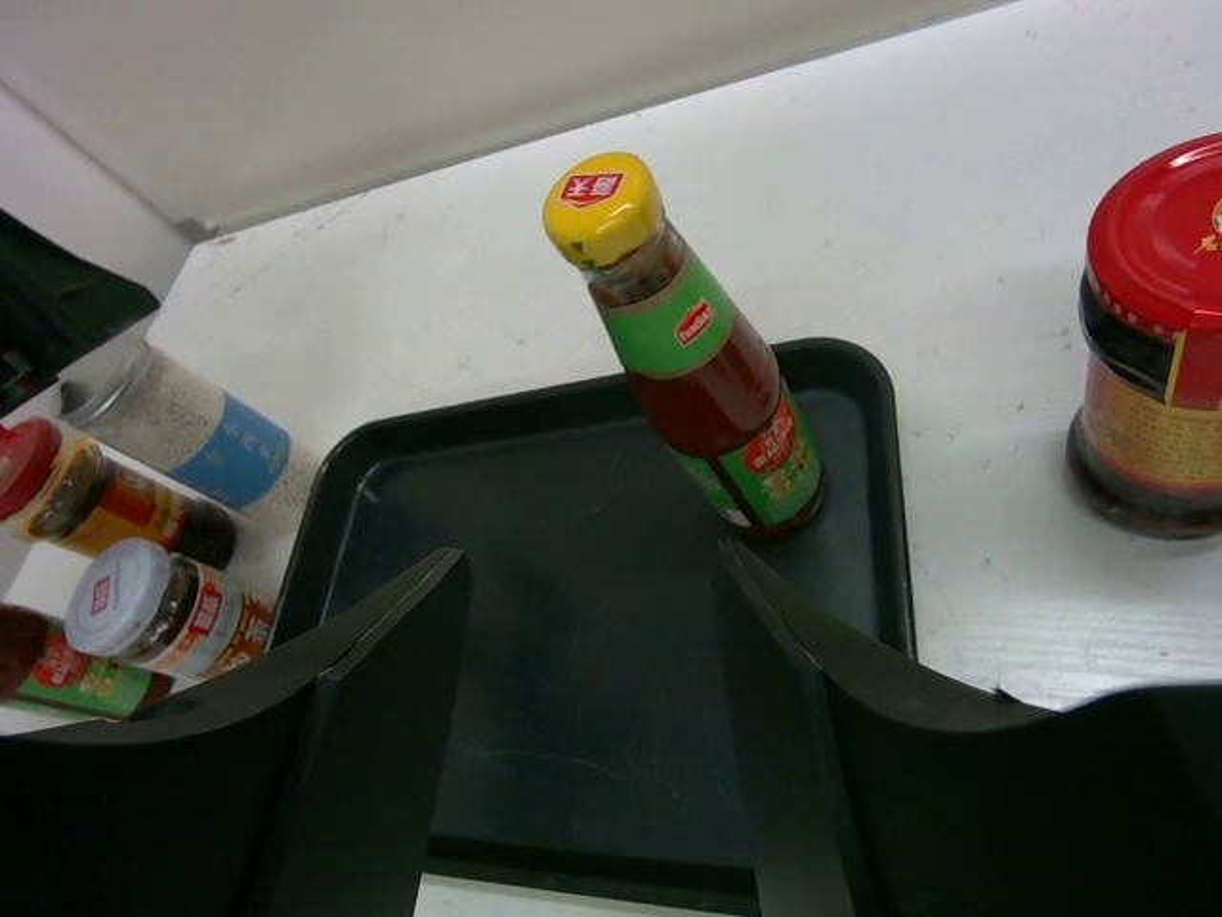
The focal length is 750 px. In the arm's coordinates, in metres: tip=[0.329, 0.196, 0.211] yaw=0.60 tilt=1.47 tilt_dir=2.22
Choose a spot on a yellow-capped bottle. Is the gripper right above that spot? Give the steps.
Yellow-capped bottle: pixel (701, 371)
Spot straight below the gripper: (818, 757)
Offset right in the picture ≈ 0.007 m (as if seen from straight overhead; perspective puts the point's pixel left of the landing spot)
Offset up in the picture ≈ 0.093 m
Picture right, in the arm's axes = (cos(yaw), sin(yaw)) = (cos(0.60), sin(0.60)) = (0.825, 0.565)
Picture up, in the arm's axes = (-sin(yaw), cos(yaw)) = (-0.565, 0.825)
Move = offset right × picture right + offset up × picture up = 0.007 × (0.825, 0.565) + 0.093 × (-0.565, 0.825) = (-0.047, 0.081) m
Target = tip + move = (0.329, 0.196) + (-0.047, 0.081) = (0.282, 0.277) m
Distance to move = √((-0.047)² + 0.081²) = 0.094 m
Lined up (within 0.02 m)? 0.094 ≥ 0.02, so no
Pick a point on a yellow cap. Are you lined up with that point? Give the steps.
Yellow cap: pixel (604, 209)
Spot straight below the gripper: (818, 757)
Offset right in the picture ≈ 0.005 m (as if seen from straight overhead; perspective puts the point's pixel left of the landing spot)
Offset up in the picture ≈ 0.101 m
Picture right, in the arm's axes = (cos(yaw), sin(yaw)) = (cos(0.60), sin(0.60)) = (0.825, 0.565)
Picture up, in the arm's axes = (-sin(yaw), cos(yaw)) = (-0.565, 0.825)
Move = offset right × picture right + offset up × picture up = 0.005 × (0.825, 0.565) + 0.101 × (-0.565, 0.825) = (-0.053, 0.086) m
Target = tip + move = (0.329, 0.196) + (-0.053, 0.086) = (0.276, 0.282) m
Distance to move = √((-0.053)² + 0.086²) = 0.101 m
Lined up (within 0.02 m)? 0.101 ≥ 0.02, so no
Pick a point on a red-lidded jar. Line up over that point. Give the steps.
Red-lidded jar: pixel (1148, 425)
Spot straight below the gripper: (818, 757)
Offset right in the picture ≈ 0.128 m
Offset up in the picture ≈ 0.064 m
Picture right, in the arm's axes = (cos(yaw), sin(yaw)) = (cos(0.60), sin(0.60)) = (0.825, 0.565)
Picture up, in the arm's axes = (-sin(yaw), cos(yaw)) = (-0.565, 0.825)
Move = offset right × picture right + offset up × picture up = 0.128 × (0.825, 0.565) + 0.064 × (-0.565, 0.825) = (0.069, 0.125) m
Target = tip + move = (0.329, 0.196) + (0.069, 0.125) = (0.398, 0.321) m
Distance to move = √(0.069² + 0.125²) = 0.143 m
Lined up before moving (within 0.02 m)? 0.143 ≥ 0.02, so no
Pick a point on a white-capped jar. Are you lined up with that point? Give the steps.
White-capped jar: pixel (155, 610)
Spot straight below the gripper: (818, 757)
Offset right in the picture ≈ -0.302 m
Offset up in the picture ≈ 0.083 m
Picture right, in the arm's axes = (cos(yaw), sin(yaw)) = (cos(0.60), sin(0.60)) = (0.825, 0.565)
Picture up, in the arm's axes = (-sin(yaw), cos(yaw)) = (-0.565, 0.825)
Move = offset right × picture right + offset up × picture up = -0.302 × (0.825, 0.565) + 0.083 × (-0.565, 0.825) = (-0.296, -0.102) m
Target = tip + move = (0.329, 0.196) + (-0.296, -0.102) = (0.033, 0.094) m
Distance to move = √((-0.296)² + (-0.102)²) = 0.313 m
Lined up (within 0.02 m)? 0.313 ≥ 0.02, so no
